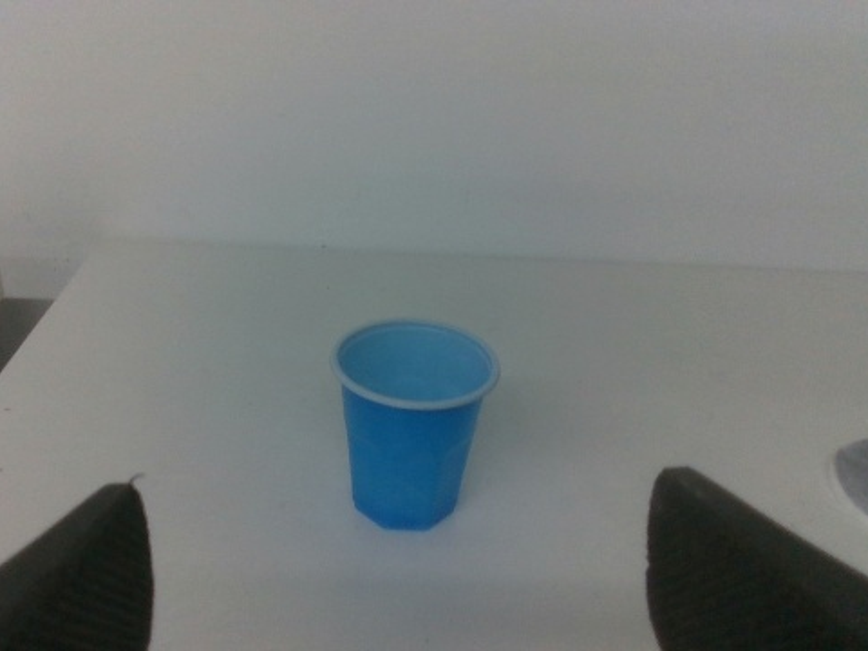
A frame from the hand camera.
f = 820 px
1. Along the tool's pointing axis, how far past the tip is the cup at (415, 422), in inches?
The fingertips would draw even with the cup at (415, 422) after a forward move of 7 inches.
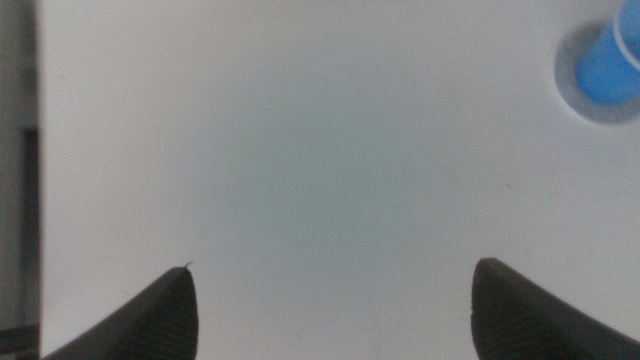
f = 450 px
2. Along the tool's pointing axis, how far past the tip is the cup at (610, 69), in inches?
The fingertips would draw even with the cup at (610, 69) after a forward move of 10 inches.
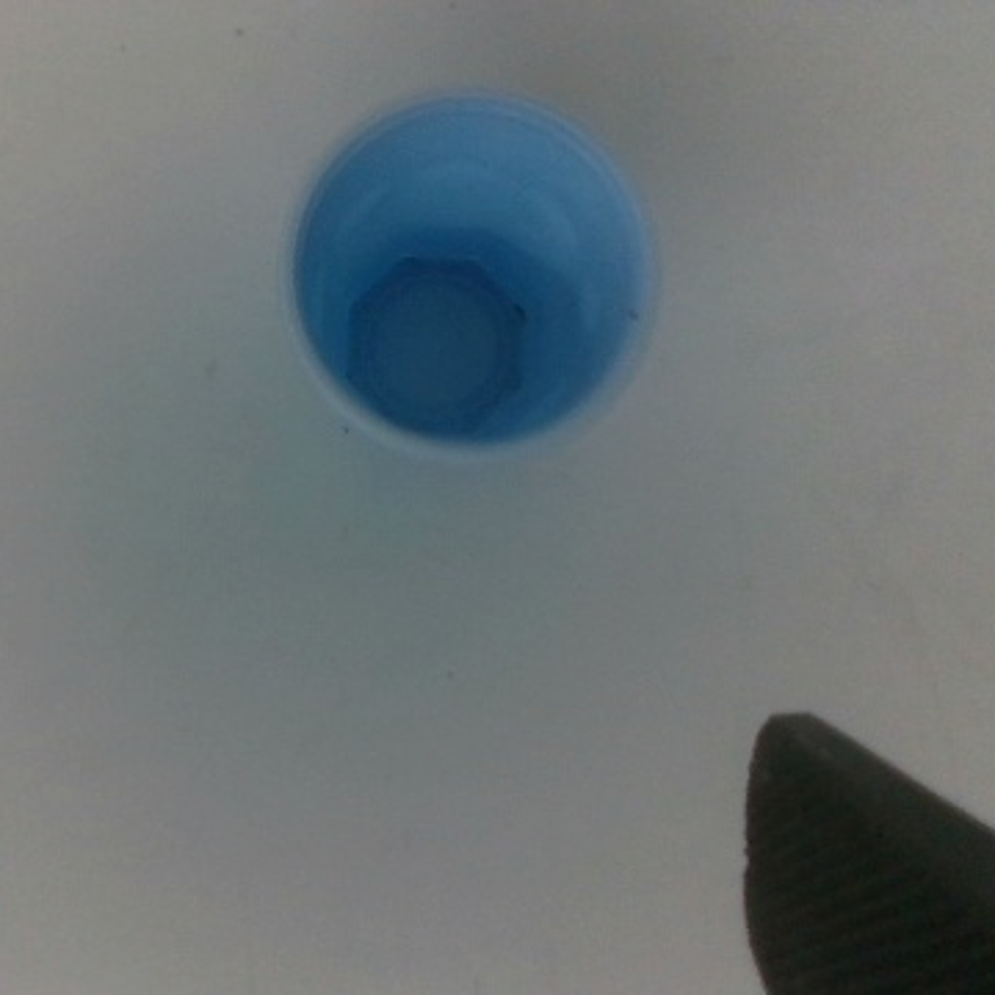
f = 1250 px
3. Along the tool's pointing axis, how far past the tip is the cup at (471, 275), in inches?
The fingertips would draw even with the cup at (471, 275) after a forward move of 8 inches.
